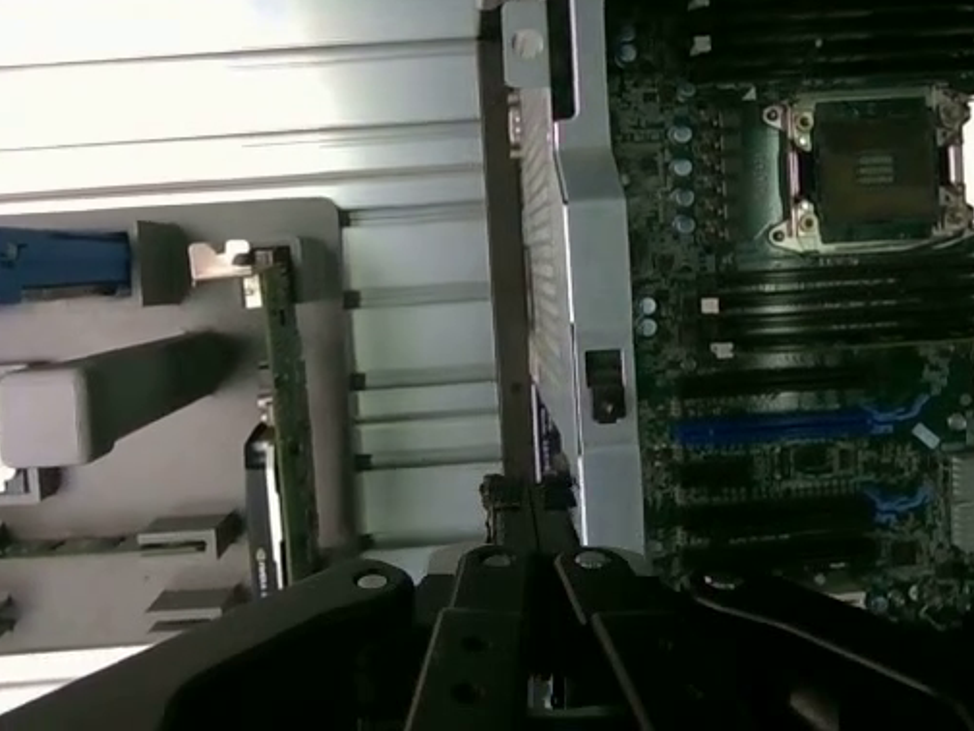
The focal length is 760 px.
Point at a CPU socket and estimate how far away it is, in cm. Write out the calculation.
Location: (872, 169)
Opposite edges: (782, 175), (964, 166)
Span in pixels = √((964 - 782)² + (175 - 166)²) = 182 px
True span ≈ 8.4 cm
Distance from the camera = focal length · true span / span in pixels = 760 · 8.4 / 182 = 35.1 cm
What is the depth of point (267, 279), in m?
0.289
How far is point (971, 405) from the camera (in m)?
0.357
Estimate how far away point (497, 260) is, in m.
0.352
